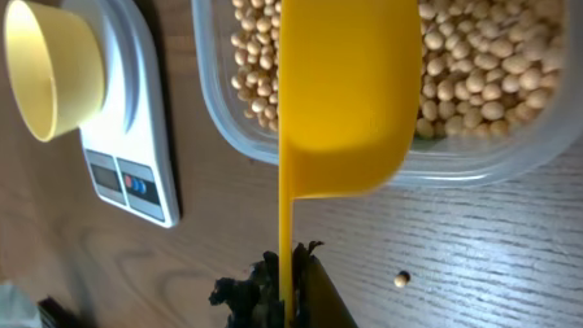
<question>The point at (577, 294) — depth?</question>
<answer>Maybe 18.6 centimetres.</answer>
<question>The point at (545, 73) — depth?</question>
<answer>Maybe 12.9 centimetres.</answer>
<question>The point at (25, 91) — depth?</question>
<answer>Maybe 38.6 centimetres.</answer>
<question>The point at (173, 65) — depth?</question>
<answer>Maybe 34.4 centimetres.</answer>
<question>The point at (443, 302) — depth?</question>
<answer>Maybe 23.0 centimetres.</answer>
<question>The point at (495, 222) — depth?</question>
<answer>Maybe 20.2 centimetres.</answer>
